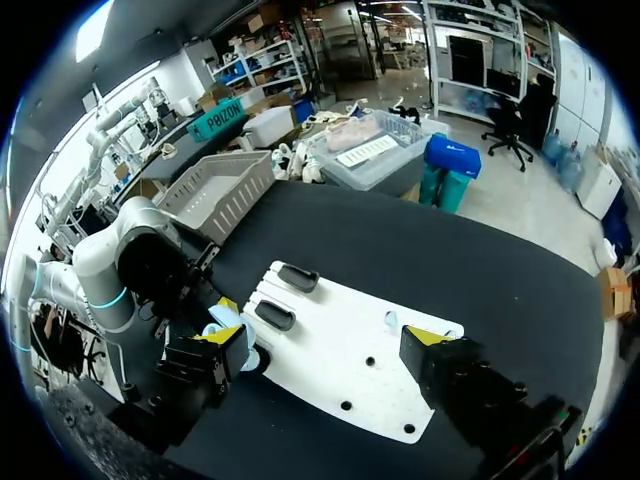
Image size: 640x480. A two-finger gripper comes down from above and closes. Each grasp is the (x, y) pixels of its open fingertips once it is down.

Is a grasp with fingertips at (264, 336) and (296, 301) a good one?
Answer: Yes

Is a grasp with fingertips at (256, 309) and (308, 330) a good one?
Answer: Yes

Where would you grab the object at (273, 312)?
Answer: [[271, 334], [289, 303]]

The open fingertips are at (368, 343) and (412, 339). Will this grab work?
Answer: No

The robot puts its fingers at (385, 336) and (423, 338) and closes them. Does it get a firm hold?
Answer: No

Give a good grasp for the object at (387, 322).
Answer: [[375, 324], [403, 322]]

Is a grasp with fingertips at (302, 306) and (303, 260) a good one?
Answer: Yes

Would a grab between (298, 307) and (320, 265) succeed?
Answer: Yes

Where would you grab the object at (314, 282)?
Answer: [[292, 297], [309, 268]]

